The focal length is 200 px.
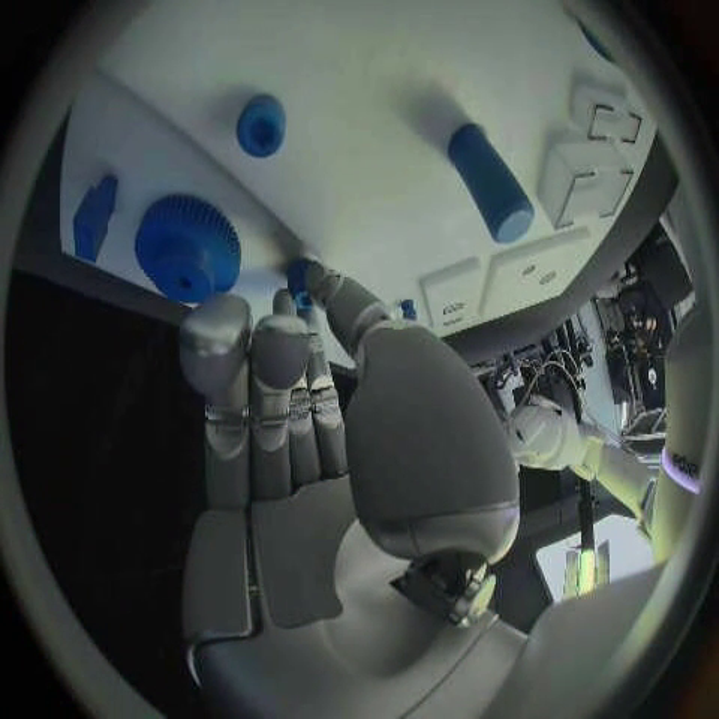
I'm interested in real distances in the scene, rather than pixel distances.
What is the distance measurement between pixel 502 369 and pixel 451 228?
1.56m

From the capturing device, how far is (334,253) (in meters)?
0.11

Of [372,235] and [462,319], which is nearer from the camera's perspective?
[372,235]

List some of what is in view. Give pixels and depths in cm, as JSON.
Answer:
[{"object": "blue gear", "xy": [187, 247], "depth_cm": 6.9}, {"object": "blue cylinder", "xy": [490, 183], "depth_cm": 4.5}]

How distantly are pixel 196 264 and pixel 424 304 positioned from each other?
191mm

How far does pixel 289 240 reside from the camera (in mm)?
102

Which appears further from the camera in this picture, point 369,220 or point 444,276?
point 444,276

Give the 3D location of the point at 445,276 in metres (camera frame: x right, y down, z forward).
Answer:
(0.074, -0.053, 0.148)

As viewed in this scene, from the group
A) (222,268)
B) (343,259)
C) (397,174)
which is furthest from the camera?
(343,259)

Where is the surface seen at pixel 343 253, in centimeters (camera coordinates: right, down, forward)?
(-0.6, -5.0, 11.3)

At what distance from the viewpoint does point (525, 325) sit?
313 mm

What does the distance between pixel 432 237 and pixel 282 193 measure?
0.291 ft

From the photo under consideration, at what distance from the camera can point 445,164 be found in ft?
0.21

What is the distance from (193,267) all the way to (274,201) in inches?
1.87

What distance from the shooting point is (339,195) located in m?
0.07

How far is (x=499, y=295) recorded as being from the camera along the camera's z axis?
0.19 metres

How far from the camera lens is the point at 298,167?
2.34 inches

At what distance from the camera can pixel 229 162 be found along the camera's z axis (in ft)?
0.16
